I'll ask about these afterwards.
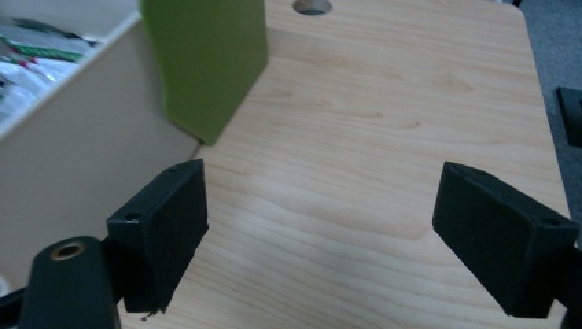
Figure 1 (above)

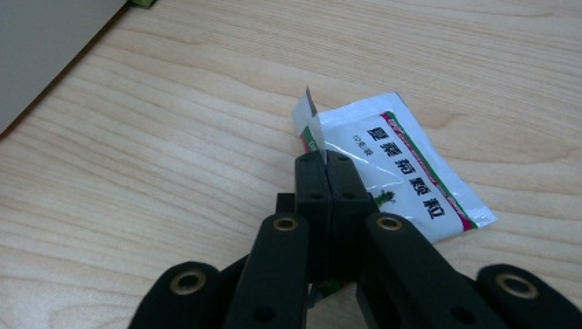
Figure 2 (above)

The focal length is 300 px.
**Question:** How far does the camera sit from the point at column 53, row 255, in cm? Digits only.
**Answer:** 10

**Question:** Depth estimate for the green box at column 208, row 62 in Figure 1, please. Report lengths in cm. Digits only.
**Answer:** 20

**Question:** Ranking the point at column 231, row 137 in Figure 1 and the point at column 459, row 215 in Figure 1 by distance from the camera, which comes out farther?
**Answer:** point at column 231, row 137 in Figure 1

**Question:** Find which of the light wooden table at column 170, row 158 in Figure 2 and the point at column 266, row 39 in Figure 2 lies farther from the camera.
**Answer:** point at column 266, row 39 in Figure 2

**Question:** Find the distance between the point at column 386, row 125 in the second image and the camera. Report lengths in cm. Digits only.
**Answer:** 13

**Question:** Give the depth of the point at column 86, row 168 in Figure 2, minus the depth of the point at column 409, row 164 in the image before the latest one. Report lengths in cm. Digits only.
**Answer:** -11

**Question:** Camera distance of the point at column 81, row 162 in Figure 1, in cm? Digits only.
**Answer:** 14

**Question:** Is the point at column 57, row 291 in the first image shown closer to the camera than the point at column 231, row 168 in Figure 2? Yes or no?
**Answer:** yes

